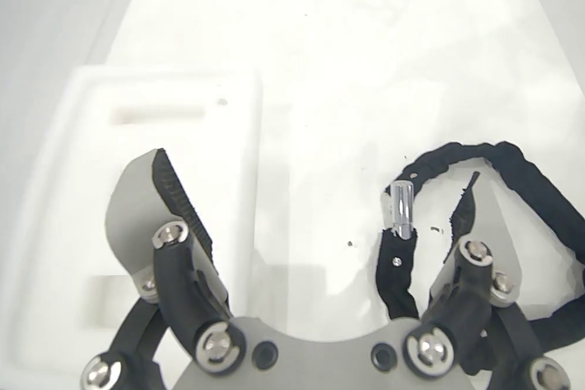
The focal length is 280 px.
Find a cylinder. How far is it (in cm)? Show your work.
Pixel: (402, 209)
Endpoints: (401, 180), (401, 238)
Apparent size = 238 − 180 = 58 px
Real size ≈ 5.0 cm
Distance = focal length × real size ÷ apparent size = 280 × 5.0 ÷ 58 = 24.1 cm
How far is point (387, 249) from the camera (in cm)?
24.2
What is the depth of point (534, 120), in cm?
31.2
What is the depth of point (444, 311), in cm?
7.0
